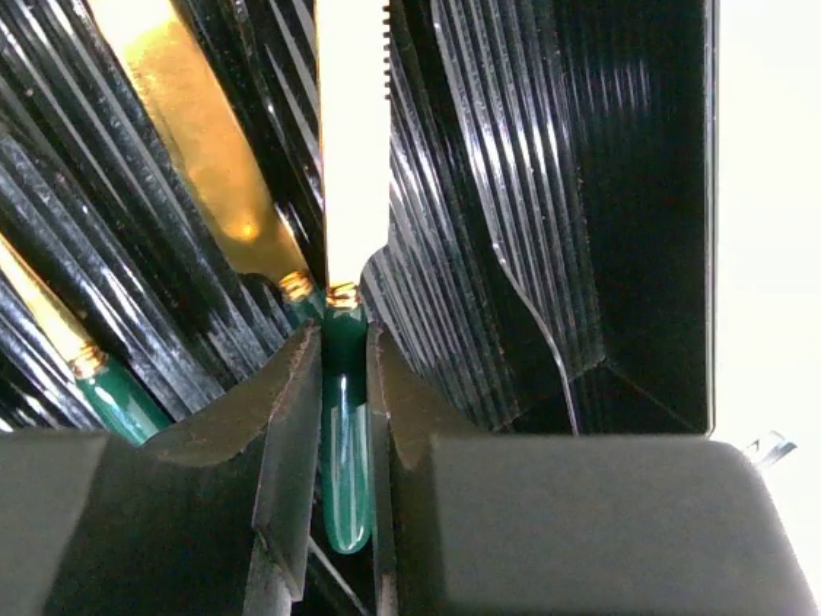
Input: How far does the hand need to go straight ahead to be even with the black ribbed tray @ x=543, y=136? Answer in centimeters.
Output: 6cm
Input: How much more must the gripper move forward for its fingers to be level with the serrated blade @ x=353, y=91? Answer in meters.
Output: 0.02m
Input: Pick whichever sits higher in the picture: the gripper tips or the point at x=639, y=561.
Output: the gripper tips
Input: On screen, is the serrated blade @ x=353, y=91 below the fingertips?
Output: no
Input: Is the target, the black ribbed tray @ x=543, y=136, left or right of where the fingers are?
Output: right
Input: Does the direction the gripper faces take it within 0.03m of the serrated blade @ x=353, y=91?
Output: no
